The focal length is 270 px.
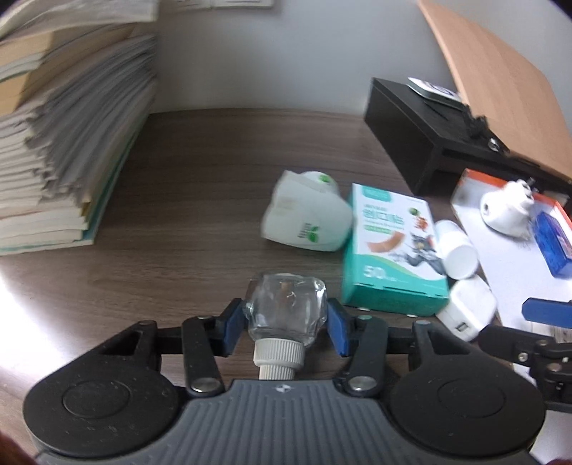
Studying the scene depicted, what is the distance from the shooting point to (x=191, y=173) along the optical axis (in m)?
0.252

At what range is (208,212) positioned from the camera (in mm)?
220

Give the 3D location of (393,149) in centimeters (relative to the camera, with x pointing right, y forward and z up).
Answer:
(13.5, 30.2, 11.9)

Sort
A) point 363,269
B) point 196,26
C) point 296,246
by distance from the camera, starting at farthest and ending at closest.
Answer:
1. point 196,26
2. point 296,246
3. point 363,269

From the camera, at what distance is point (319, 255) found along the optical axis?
200mm

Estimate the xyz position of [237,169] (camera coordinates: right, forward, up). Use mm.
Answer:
(-49, 261, 76)

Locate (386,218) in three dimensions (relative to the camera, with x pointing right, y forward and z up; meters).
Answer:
(0.075, 0.189, 0.020)

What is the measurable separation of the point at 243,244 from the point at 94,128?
6.63 inches

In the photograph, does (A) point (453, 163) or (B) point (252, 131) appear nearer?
(A) point (453, 163)

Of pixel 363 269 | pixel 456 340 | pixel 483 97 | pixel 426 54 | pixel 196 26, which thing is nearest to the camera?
pixel 456 340

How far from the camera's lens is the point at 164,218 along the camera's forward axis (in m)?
0.211

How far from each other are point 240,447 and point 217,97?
43.0 cm

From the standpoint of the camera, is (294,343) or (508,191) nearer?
(294,343)

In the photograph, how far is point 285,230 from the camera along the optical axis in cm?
17.5

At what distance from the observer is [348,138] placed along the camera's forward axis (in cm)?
32.9

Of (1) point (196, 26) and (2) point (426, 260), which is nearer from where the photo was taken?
(2) point (426, 260)

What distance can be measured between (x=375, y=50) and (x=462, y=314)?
0.381 m

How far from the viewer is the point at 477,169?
0.763ft

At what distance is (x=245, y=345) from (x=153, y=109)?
0.392 meters

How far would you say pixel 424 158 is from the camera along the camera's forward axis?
0.774 ft

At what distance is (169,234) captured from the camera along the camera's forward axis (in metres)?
0.201

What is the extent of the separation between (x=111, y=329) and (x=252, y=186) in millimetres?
174

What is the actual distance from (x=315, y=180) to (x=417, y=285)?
0.330 ft
